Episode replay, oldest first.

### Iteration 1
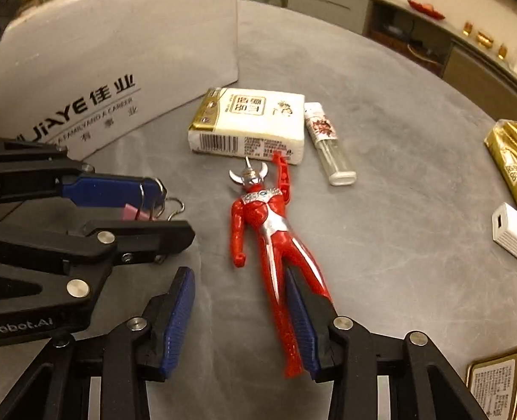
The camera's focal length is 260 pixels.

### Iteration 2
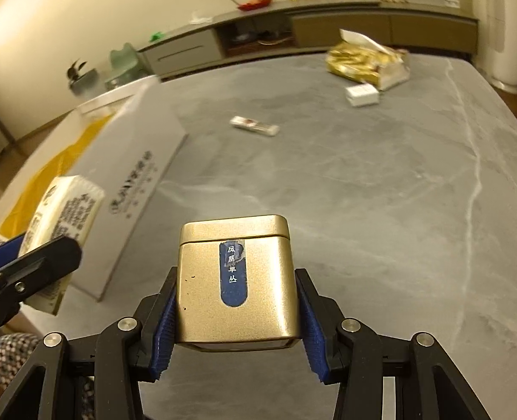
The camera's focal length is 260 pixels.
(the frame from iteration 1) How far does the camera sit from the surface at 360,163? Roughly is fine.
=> About 18 cm
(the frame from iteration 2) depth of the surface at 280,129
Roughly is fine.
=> About 37 cm
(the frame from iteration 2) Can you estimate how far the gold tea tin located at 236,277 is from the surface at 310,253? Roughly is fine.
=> About 15 cm
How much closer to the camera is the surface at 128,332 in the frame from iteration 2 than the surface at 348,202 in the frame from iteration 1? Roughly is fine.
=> 9 cm
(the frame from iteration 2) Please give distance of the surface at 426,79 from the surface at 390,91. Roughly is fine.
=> About 11 cm
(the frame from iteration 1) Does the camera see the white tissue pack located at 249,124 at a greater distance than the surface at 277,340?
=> Yes
